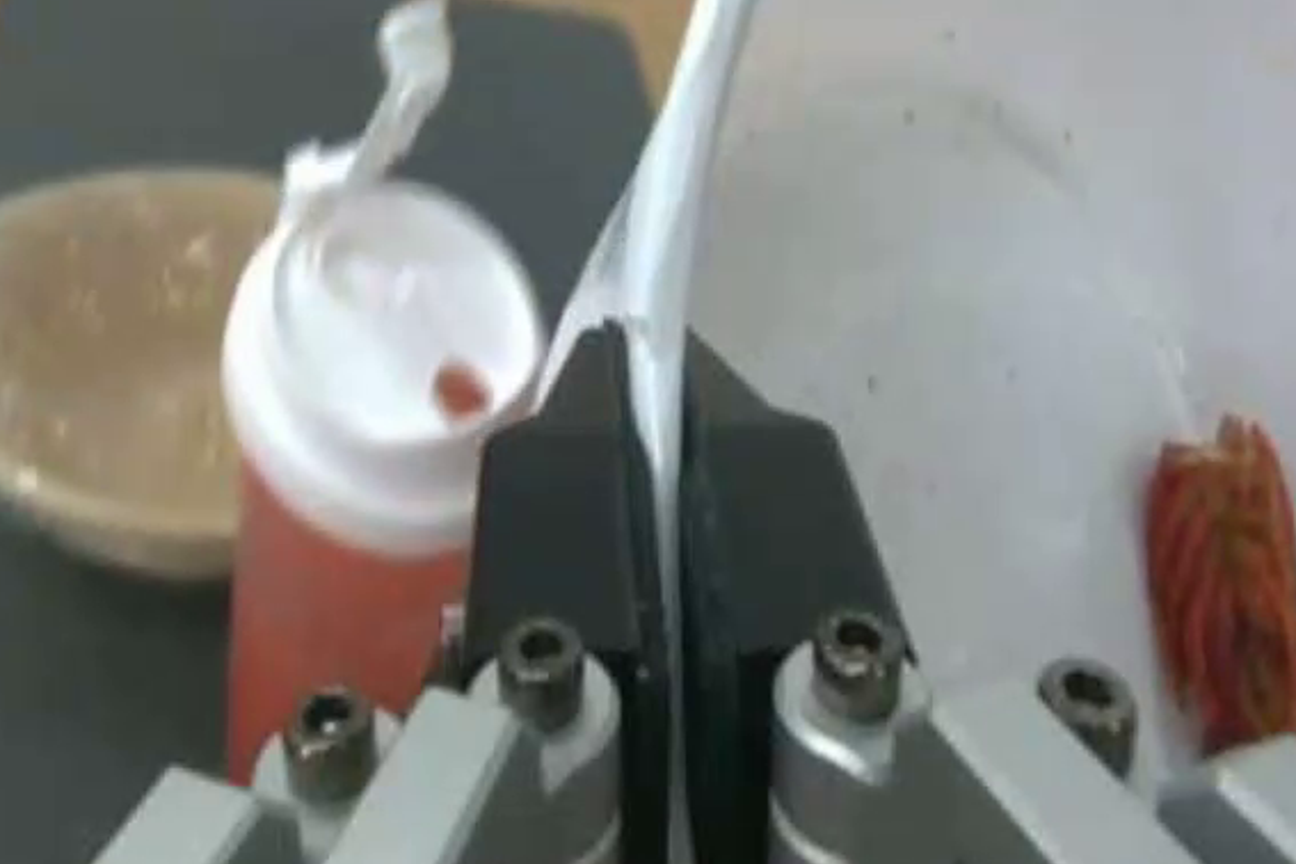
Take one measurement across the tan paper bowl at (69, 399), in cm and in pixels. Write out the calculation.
Physical span: about 13.0 cm
Edge pixels: (52, 536), (99, 176)
Span in the image = sqrt((99 - 52)^2 + (536 - 176)^2) = 363 px
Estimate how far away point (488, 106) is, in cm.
67.7
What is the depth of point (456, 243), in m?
0.315
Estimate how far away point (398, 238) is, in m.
0.311
